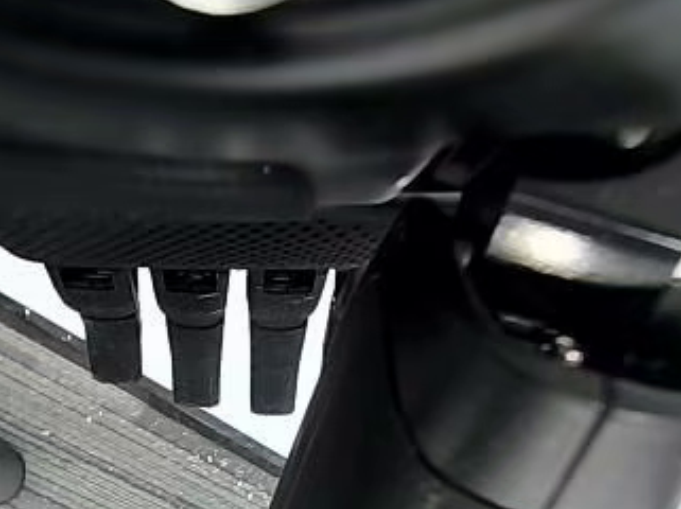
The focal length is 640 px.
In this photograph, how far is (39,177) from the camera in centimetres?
6.1

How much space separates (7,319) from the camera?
1.661 ft

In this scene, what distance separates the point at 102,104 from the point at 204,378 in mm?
125

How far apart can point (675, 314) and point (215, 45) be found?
0.04 m

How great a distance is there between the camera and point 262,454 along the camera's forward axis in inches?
22.96

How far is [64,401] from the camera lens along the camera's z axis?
1.674 ft

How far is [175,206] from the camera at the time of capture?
66mm

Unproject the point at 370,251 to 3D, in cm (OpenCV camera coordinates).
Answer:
(0.4, 0.0, 8.8)

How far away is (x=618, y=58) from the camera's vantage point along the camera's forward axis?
0.06 m

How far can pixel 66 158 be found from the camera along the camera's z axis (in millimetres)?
59

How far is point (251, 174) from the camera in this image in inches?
2.51

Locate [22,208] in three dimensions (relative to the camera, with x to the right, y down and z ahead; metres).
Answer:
(-0.034, -0.005, 0.066)

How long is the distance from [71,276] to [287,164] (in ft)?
0.22

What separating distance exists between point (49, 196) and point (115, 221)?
0.02 meters

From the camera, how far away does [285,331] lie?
0.479ft

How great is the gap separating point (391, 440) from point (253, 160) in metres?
0.03

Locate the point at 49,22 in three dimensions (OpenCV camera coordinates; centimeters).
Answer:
(-2.2, -1.7, 4.9)

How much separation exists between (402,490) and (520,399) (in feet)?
0.04
